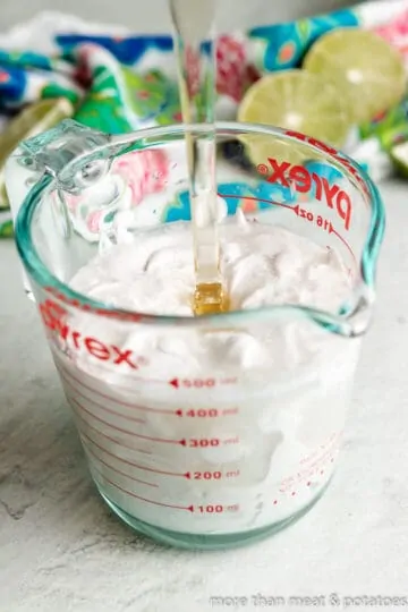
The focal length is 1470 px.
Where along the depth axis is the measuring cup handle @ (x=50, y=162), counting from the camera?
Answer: 18.7 in from the camera.
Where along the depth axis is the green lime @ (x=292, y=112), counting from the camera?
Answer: 28.1 in from the camera.
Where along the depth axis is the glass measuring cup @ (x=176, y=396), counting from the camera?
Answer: 17.0 in from the camera.
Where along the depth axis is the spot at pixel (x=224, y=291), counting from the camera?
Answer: 19.3 in from the camera.
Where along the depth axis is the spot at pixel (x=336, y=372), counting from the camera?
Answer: 17.5 in from the camera.
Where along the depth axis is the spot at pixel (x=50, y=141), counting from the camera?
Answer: 19.0 in from the camera.
